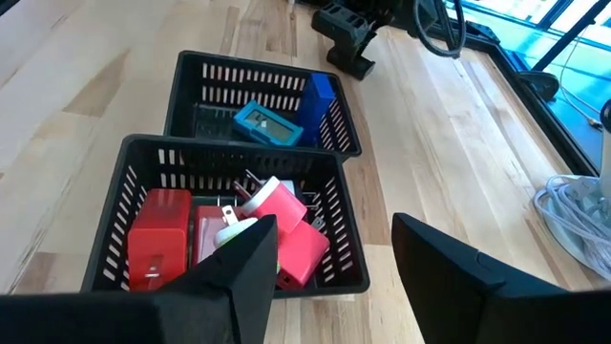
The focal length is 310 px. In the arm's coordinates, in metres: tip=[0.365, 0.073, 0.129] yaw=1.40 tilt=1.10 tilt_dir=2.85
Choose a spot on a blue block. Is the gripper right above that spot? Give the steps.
Blue block: at (317, 98)
Going straight down, the gripper lands at: (296, 304)
Gap right in the image ~ 0.009 m
Gap up in the image ~ 0.175 m
Image right, in the arm's axes = (cos(yaw), sin(yaw)) = (cos(1.40), sin(1.40)) = (0.170, 0.985)
Image up, in the arm's axes = (-sin(yaw), cos(yaw)) = (-0.985, 0.170)
Move = gap right * image right + gap up * image up = 0.009 * (0.170, 0.985) + 0.175 * (-0.985, 0.170) = (-0.171, 0.039) m
Target = tip + move = (0.365, 0.073) + (-0.171, 0.039) = (0.194, 0.112) m
Distance to move = sqrt((-0.171)**2 + 0.039**2) = 0.175 m
Lined up (within 0.02 m)? 0.175 >= 0.02, so no
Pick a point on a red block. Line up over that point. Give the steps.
Red block: at (159, 227)
Going straight down, the gripper lands at: (296, 304)
Gap right in the image ~ -0.079 m
Gap up in the image ~ 0.026 m
Image right, in the arm's axes = (cos(yaw), sin(yaw)) = (cos(1.40), sin(1.40)) = (0.170, 0.985)
Image up, in the arm's axes = (-sin(yaw), cos(yaw)) = (-0.985, 0.170)
Move = gap right * image right + gap up * image up = -0.079 * (0.170, 0.985) + 0.026 * (-0.985, 0.170) = (-0.039, -0.073) m
Target = tip + move = (0.365, 0.073) + (-0.039, -0.073) = (0.326, 0.000) m
Distance to move = sqrt((-0.039)**2 + (-0.073)**2) = 0.083 m
Lined up already (within 0.02 m)? 0.083 >= 0.02, so no
